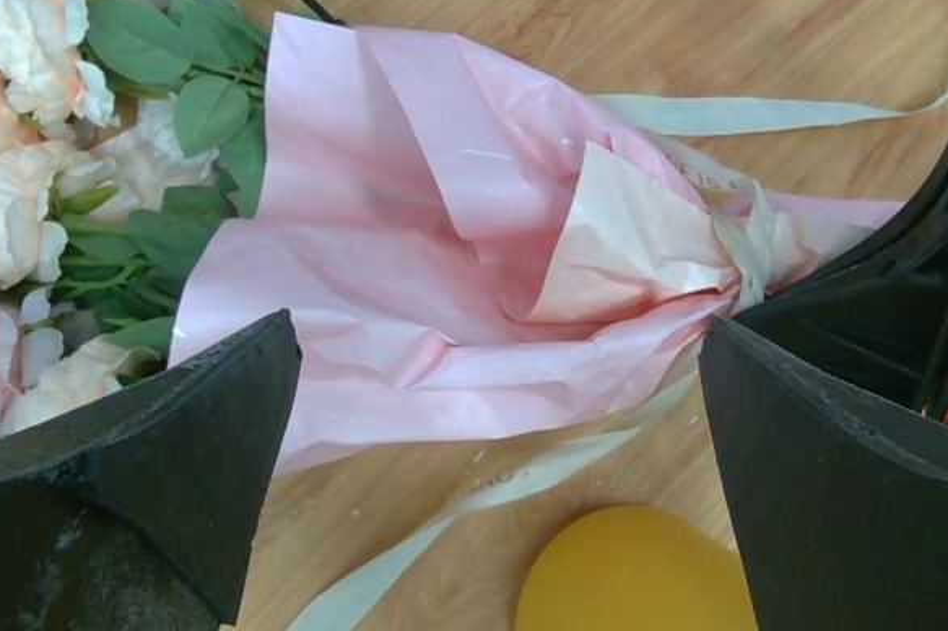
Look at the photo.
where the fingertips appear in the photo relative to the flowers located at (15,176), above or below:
below
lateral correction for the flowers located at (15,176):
left
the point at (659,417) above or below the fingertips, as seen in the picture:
below
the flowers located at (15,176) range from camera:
29.7cm
